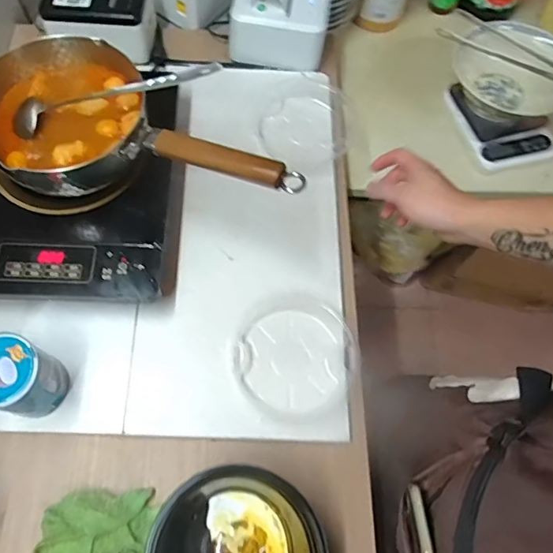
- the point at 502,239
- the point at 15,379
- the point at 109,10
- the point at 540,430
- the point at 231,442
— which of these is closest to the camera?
the point at 540,430

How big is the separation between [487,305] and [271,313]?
1109 millimetres

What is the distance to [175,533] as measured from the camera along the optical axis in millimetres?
527

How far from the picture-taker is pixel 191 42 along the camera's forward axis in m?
0.801

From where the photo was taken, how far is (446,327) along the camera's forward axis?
159.9 cm

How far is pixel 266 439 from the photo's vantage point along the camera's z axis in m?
0.563

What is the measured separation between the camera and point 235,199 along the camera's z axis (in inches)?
26.23

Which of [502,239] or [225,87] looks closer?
[502,239]

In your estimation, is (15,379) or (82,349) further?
(82,349)

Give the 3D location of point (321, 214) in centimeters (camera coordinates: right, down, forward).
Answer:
(6.0, -8.6, 67.2)

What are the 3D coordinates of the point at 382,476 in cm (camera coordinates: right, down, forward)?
(13.6, 25.9, 64.6)

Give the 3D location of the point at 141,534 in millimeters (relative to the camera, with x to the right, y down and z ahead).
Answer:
(-144, 271, 504)

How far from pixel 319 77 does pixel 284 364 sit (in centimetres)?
45.0

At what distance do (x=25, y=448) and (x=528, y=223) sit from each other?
586 mm

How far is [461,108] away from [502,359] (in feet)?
3.416

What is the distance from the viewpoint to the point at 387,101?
843 mm

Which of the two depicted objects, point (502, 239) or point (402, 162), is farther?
point (402, 162)

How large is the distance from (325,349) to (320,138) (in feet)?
1.045

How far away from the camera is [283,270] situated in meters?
0.641

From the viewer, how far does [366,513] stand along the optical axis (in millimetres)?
565

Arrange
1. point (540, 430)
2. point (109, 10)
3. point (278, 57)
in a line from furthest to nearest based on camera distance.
point (278, 57) → point (109, 10) → point (540, 430)

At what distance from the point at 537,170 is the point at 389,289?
75.3cm

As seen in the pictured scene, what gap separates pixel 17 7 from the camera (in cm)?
74.8
